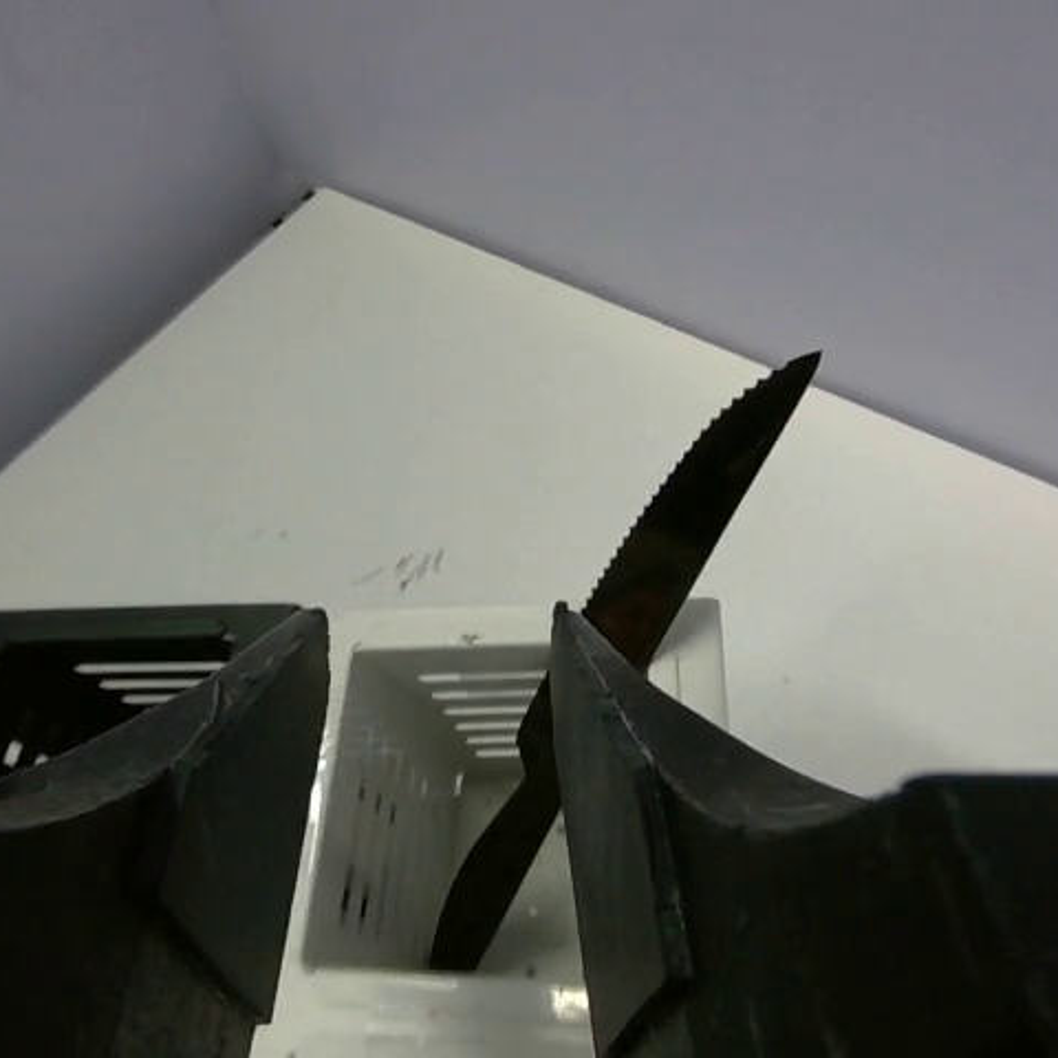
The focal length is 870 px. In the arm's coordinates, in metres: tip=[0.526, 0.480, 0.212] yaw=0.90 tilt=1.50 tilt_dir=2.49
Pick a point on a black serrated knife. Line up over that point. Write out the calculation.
Black serrated knife: pixel (642, 589)
Spot straight below the gripper: (582, 882)
Gap right in the image ≈ 0.035 m
Gap up in the image ≈ 0.016 m
Image right, in the arm's axes = (cos(yaw), sin(yaw)) = (cos(0.90), sin(0.90)) = (0.622, 0.783)
Image up, in the arm's axes = (-sin(yaw), cos(yaw)) = (-0.783, 0.622)
Move = gap right · image right + gap up · image up = 0.035 · (0.622, 0.783) + 0.016 · (-0.783, 0.622) = (0.009, 0.037) m
New position = tip + move = (0.526, 0.480) + (0.009, 0.037) = (0.535, 0.517) m
Distance to move = √(0.009² + 0.037²) = 0.038 m
Lined up already (within 0.02 m)? 0.038 ≥ 0.02, so no
